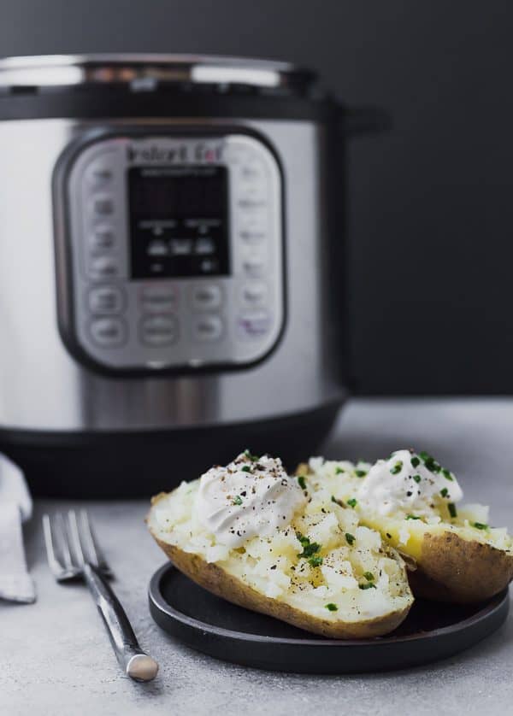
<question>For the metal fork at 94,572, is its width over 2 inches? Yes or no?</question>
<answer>no</answer>
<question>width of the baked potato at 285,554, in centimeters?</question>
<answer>about 6.3 centimeters</answer>
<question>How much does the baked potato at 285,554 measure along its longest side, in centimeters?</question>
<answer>about 12.5 centimeters</answer>
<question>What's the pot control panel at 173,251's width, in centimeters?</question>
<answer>about 14.2 centimeters</answer>
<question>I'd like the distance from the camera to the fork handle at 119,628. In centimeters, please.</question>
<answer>about 77.0 centimeters</answer>
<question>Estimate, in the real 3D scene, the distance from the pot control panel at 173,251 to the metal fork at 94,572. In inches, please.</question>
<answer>about 9.2 inches</answer>
